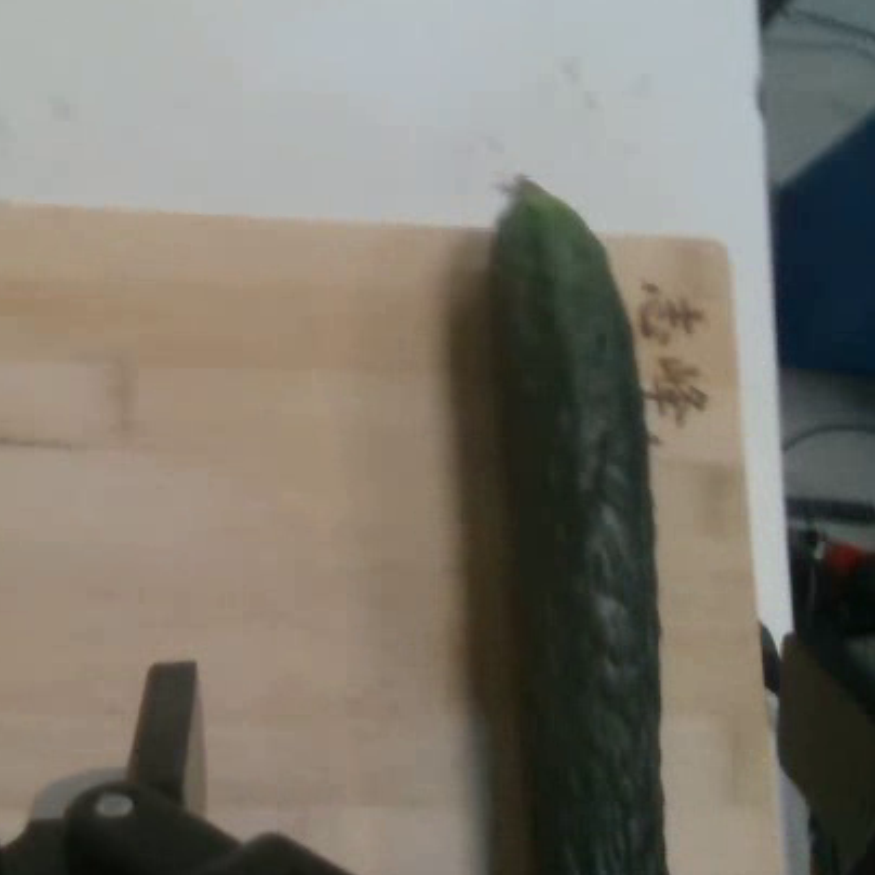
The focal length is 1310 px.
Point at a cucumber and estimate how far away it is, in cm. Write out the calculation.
Location: (572, 416)
Edges: (512, 541), (653, 530)
Apparent span = √((653 − 512)² + (541 − 530)²) = 141 px
Actual span ≈ 3.6 cm
Depth = focal length × actual span ÷ apparent span = 1310 × 3.6 ÷ 141 = 33.4 cm
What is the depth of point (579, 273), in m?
0.349
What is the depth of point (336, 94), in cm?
41.2
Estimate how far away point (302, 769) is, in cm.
34.5
